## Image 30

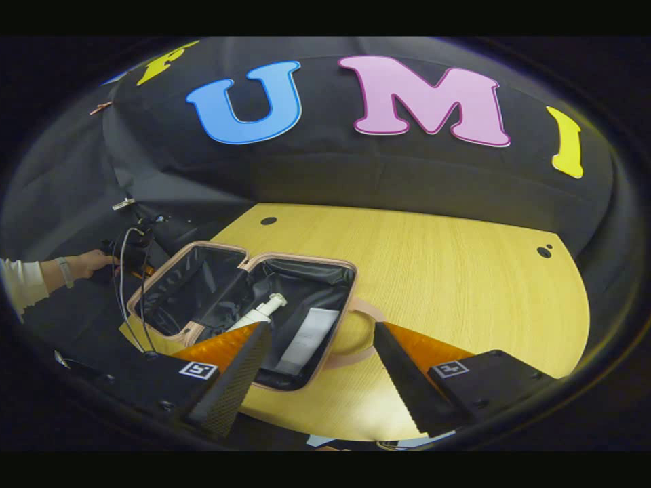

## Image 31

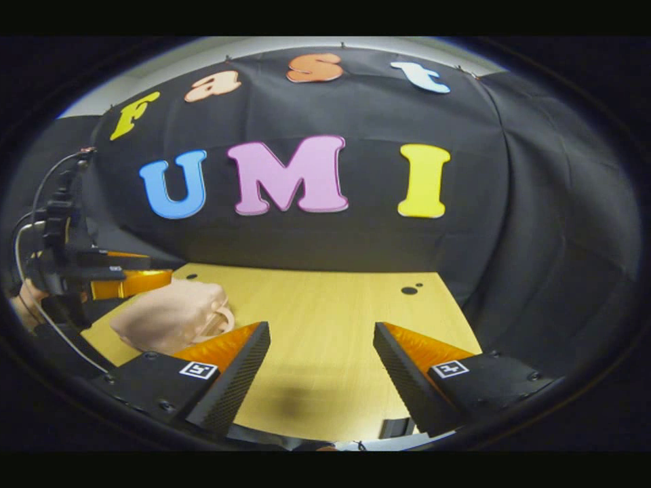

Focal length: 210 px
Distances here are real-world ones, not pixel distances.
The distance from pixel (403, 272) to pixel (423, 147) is 527 millimetres.
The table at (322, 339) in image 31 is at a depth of 455 millimetres.
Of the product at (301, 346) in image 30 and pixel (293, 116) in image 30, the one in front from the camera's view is the product at (301, 346) in image 30.
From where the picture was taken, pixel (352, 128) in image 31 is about 496 millimetres away.
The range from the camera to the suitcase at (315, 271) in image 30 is 404 millimetres.
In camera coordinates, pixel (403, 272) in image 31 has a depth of 746 millimetres.
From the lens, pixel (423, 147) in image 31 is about 499 millimetres away.
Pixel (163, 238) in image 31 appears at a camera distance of 732 millimetres.
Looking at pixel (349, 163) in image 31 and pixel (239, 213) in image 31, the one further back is pixel (239, 213) in image 31.
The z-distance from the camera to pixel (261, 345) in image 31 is 119 millimetres.
